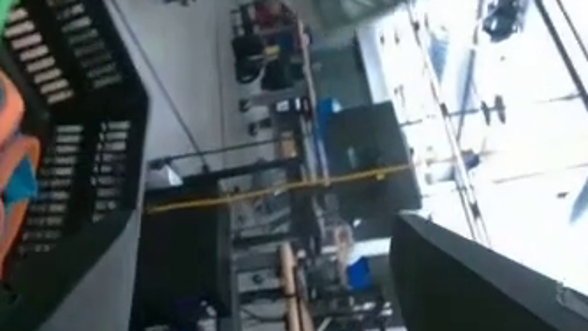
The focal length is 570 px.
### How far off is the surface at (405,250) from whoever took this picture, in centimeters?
10.4

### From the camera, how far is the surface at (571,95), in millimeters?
3561

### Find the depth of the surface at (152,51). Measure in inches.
153.2

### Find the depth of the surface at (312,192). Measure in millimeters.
3235

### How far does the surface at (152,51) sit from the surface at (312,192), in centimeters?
158.4

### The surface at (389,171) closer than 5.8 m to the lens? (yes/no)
Yes

